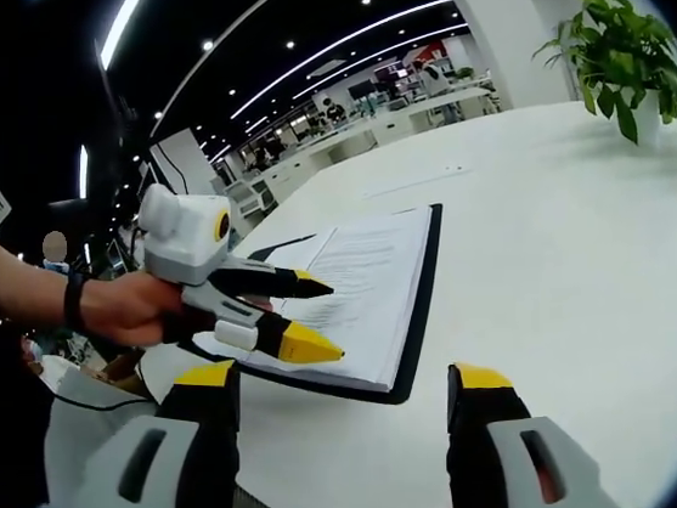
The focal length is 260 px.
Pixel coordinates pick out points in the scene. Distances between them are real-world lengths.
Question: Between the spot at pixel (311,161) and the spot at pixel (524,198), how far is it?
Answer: roughly 2.63 metres

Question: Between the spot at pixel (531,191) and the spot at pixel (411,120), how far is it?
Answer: roughly 2.13 metres

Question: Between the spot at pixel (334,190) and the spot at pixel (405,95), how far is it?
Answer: roughly 3.93 metres

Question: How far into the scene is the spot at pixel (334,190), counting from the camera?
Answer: The spot at pixel (334,190) sits about 0.78 metres away.

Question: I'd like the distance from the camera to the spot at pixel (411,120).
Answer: Roughly 2.07 metres.

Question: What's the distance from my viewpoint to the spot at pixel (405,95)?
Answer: The camera is 3.62 metres from the spot at pixel (405,95).

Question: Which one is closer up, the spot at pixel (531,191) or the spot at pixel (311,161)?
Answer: I'd say the spot at pixel (531,191).

